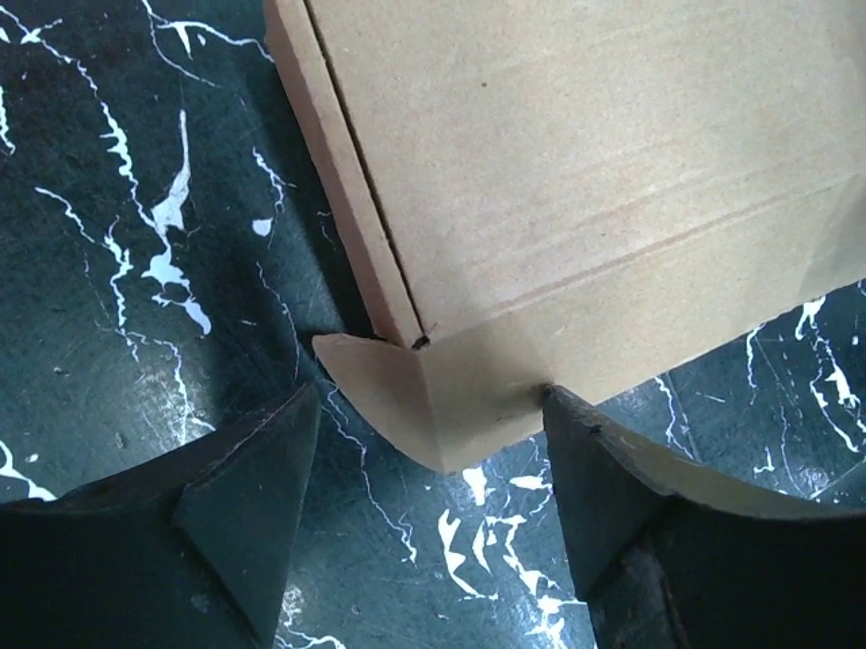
the cardboard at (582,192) left-right offset from the gripper axis (inches; count left as positive) ... -1.5
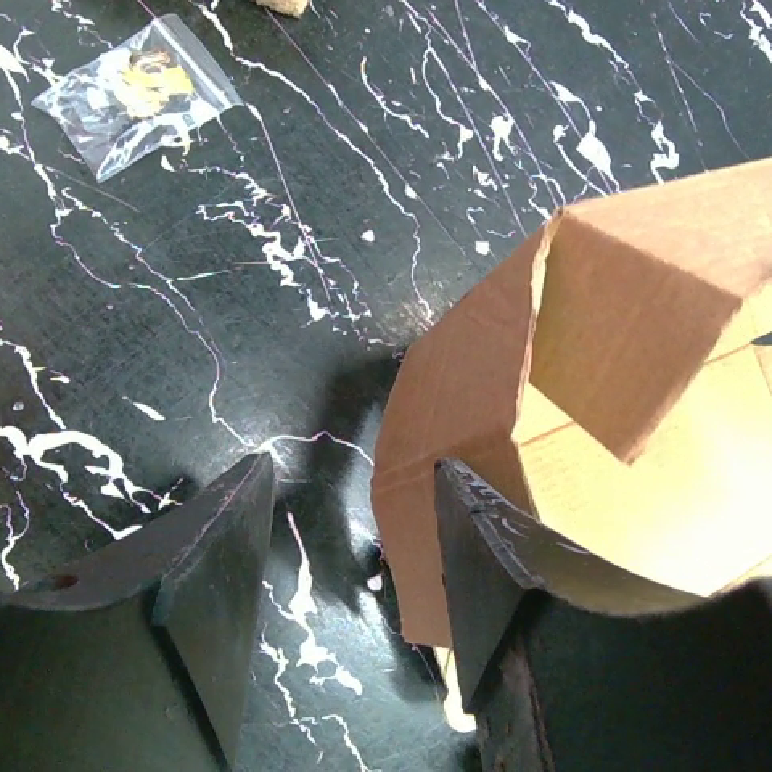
the small printed cardboard box at (599,378) left-right offset from the gripper axis (inches; use signs: + is left) ... -2.1
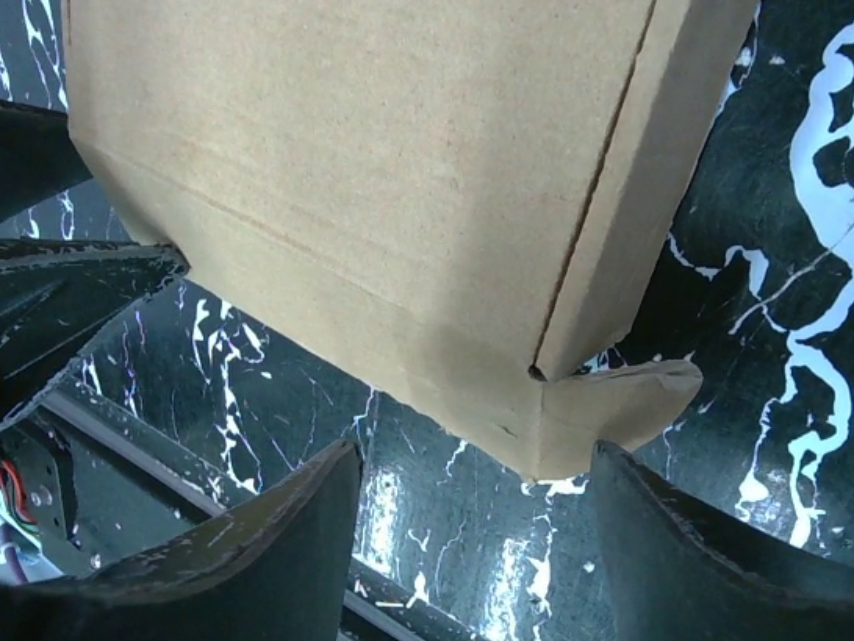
the cardboard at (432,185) left-right offset from the gripper axis (inches; count left as positive) ... +0.4
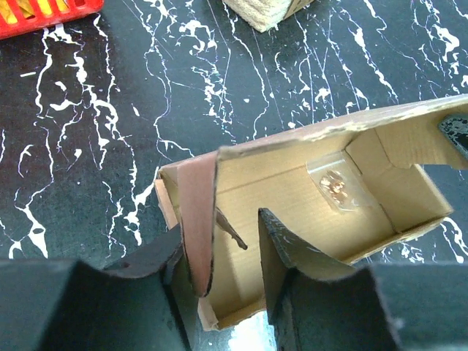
the smaller chunky cardboard box at (414,204) left-right offset from the gripper axis (inches; count left as positive) ... -5.6
